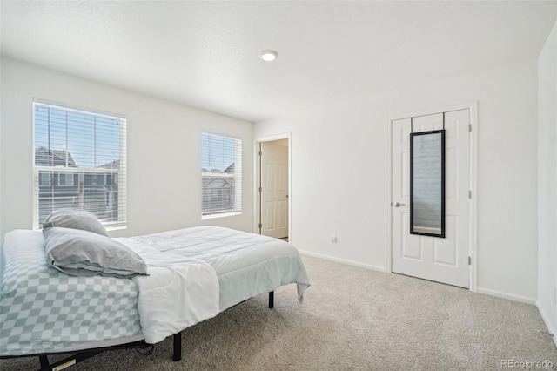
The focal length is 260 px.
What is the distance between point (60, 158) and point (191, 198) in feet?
5.55

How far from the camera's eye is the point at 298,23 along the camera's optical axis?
199cm

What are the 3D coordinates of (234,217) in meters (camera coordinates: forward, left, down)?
(4.83, 0.82, 0.60)

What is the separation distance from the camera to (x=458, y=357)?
176 cm

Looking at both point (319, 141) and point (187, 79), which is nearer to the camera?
point (187, 79)

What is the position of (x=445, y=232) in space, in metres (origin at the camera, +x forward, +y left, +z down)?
(3.08, -1.99, 0.56)

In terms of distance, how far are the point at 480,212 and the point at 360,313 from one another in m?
1.77

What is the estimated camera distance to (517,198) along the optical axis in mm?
2635

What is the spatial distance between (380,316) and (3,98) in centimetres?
414

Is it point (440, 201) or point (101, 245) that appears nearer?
point (101, 245)

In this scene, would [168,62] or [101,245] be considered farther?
[168,62]

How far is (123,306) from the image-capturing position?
4.54 ft

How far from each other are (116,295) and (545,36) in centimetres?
369

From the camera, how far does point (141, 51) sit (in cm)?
242

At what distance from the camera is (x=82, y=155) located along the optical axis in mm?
3068

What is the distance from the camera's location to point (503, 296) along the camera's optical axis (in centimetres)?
269

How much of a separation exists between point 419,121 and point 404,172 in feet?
2.20

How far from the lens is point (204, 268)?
1749 mm

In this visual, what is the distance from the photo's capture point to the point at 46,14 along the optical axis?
1898 millimetres

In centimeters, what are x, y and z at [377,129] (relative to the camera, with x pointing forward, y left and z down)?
(361, -138, -79)

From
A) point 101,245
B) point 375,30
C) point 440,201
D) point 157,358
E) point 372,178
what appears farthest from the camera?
point 372,178

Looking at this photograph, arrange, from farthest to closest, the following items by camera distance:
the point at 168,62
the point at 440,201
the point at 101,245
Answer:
the point at 440,201
the point at 168,62
the point at 101,245

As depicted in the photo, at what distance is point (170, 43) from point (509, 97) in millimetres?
3397
